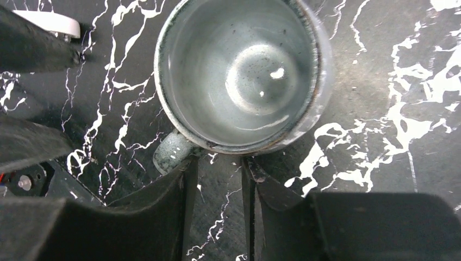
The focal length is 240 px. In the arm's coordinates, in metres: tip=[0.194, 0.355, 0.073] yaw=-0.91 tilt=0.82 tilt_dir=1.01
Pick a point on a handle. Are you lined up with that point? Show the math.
Handle: pixel (175, 149)
Going straight down, the gripper lands at: (243, 146)
Offset right in the image: about -0.018 m
Offset up in the image: about 0.010 m
Image right, in the arm's axes = (cos(yaw), sin(yaw)) = (cos(-0.91), sin(-0.91)) = (0.614, -0.790)
Image up, in the arm's axes = (-sin(yaw), cos(yaw)) = (0.790, 0.614)
Move = offset right * image right + offset up * image up = -0.018 * (0.614, -0.790) + 0.010 * (0.790, 0.614) = (-0.003, 0.020) m
Goal = tip + move = (0.194, 0.355) + (-0.003, 0.020) = (0.191, 0.375) m
Length of the move = sqrt((-0.003)^2 + 0.020^2) = 0.02022 m
Lined up (within 0.02 m)? 0.02022 >= 0.02, so no
